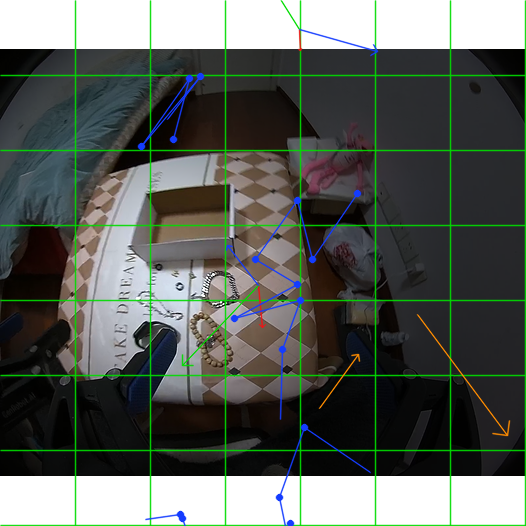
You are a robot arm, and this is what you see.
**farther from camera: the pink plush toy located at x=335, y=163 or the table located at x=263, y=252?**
the pink plush toy

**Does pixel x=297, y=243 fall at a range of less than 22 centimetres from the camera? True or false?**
false

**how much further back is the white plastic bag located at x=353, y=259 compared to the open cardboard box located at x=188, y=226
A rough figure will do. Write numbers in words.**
thirty centimetres

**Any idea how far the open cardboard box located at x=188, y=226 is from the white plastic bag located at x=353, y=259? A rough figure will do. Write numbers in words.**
fifty-seven centimetres

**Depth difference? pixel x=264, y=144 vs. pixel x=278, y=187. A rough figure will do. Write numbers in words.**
seventy-six centimetres

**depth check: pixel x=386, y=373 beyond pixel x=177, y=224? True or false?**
false

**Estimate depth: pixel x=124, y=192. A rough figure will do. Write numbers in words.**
forty-two centimetres

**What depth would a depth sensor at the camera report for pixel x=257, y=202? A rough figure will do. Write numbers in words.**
forty-one centimetres

